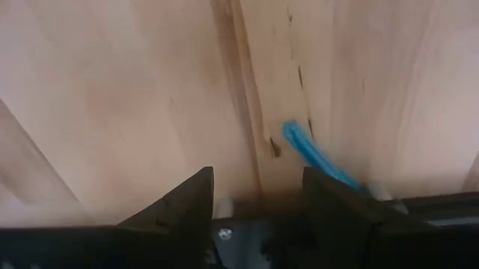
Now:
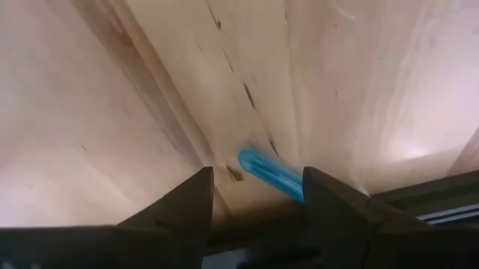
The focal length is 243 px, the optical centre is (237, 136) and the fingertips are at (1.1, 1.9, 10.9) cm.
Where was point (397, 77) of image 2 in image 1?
[411, 78]
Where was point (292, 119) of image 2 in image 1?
[328, 101]
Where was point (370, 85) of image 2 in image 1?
[390, 81]
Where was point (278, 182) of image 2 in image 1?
[311, 158]
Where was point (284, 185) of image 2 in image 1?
[317, 163]
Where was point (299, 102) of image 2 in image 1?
[335, 87]
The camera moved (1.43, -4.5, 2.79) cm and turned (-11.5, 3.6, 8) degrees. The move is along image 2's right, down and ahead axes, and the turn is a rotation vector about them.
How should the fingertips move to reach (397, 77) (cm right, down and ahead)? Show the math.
Match in image 1: (411, 78)
Lens distortion: small
Corrected for the turn = (411, 78) rotated by (11.5, -3.6, -8) degrees = (388, 3)
Shift in y = 3 - 77 = -74 px
Pixels from centre = 3 - 136 = -133 px
Depth = (focal length · move down - pixels from centre · move ahead) / shift = (243 · (-4.5) - (-133) · 2.79) / (-74) = (-1093.5 - (-371.07)) / (-74) = -722.43 / (-74) = 9.8 cm
Right of the camera = (x - centre x) · depth / focal length = (397 - 237) · 9.8 / 243 = 6.5 cm
Down from the camera = (y - centre y) · depth / focal length = (77 - 136) · 9.8 / 243 = -2.4 cm
From the fingertips = (right, down, depth) - fingertips = (6.5, -2.4, 9.8) - (1.1, 1.9, 10.9) = (5.4, -4.3, -1.1) cm
Between the fingers? no
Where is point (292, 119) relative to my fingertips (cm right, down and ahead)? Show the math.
Match in image 1: (328, 101)
Lens distortion: small
Corrected for the turn = (328, 101) rotated by (11.5, -3.6, -8) degrees = (306, 38)
Shift in y = 38 - 119 = -81 px
Pixels from centre = 38 - 136 = -98 px
Depth = (focal length · move down - pixels from centre · move ahead) / shift = (243 · (-4.5) - (-98) · 2.79) / (-81) = (-1093.5 - (-273.42)) / (-81) = -820.08 / (-81) = 10.1 cm
Right of the camera = (x - centre x) · depth / focal length = (292 - 237) · 10.1 / 243 = 2.3 cm
Down from the camera = (y - centre y) · depth / focal length = (119 - 136) · 10.1 / 243 = -0.7 cm
From the fingertips = (right, down, depth) - fingertips = (2.3, -0.7, 10.1) - (1.1, 1.9, 10.9) = (1.2, -2.6, -0.8) cm
Between the fingers? no
